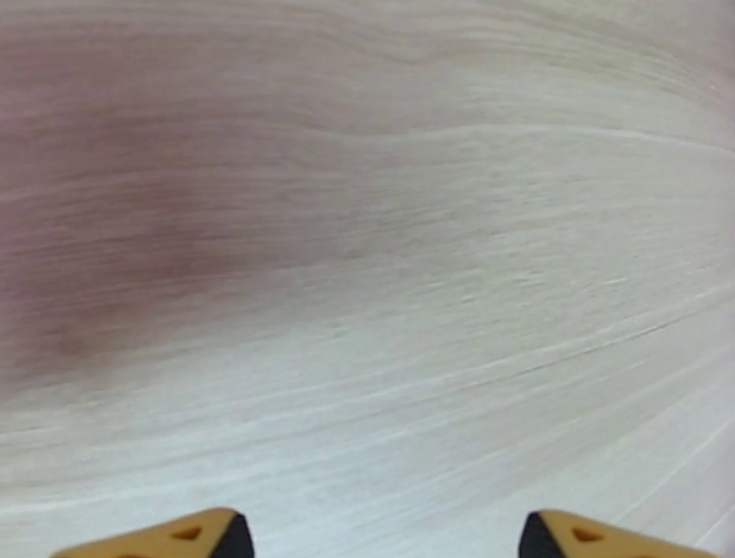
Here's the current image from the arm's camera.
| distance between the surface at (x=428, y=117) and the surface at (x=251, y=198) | 6.4cm |
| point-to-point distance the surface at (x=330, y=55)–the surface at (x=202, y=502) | 14.0cm |
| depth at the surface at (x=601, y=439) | 21.1cm |
